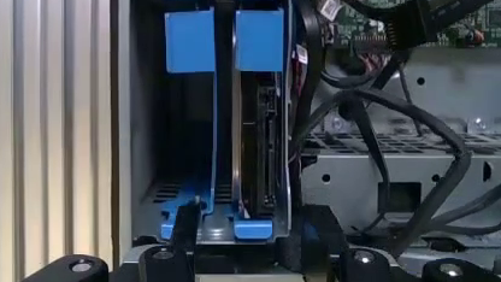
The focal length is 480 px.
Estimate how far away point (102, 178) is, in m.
0.36
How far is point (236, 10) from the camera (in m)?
0.20
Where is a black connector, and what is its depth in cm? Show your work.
Position in the image: (411, 29)
Edge pixels: (386, 30), (432, 18)
Size in pixels = √((432 - 386)² + (30 - 18)²) = 48 px
Actual size ≈ 1.5 cm
Depth = focal length × actual size / size in pixels = 480 × 1.5 / 48 = 15.0 cm
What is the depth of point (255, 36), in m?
0.20
